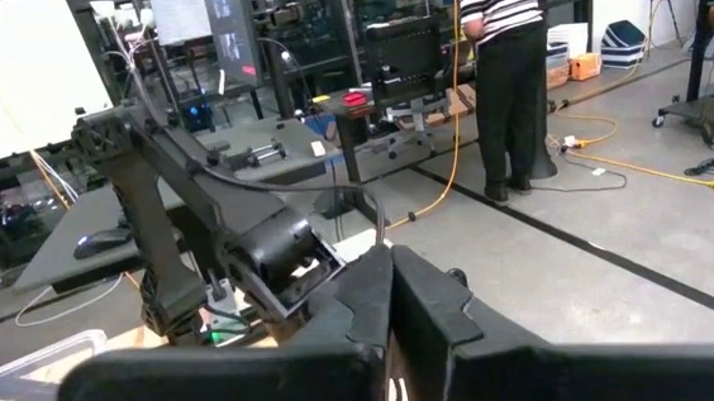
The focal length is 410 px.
**The surface at (542, 160) closer than 1 m to the lens?**
nope

**What distance is the surface at (456, 258) from the camera at?**
roughly 2.21 m

**Find the distance between the surface at (642, 0) and the camera.**
roughly 4.56 m

